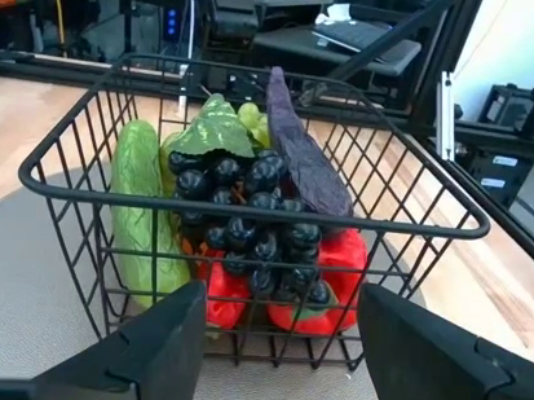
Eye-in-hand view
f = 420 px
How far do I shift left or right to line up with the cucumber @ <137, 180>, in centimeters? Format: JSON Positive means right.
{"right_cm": -8.3}
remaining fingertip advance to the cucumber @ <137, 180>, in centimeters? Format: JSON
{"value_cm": 17.7}
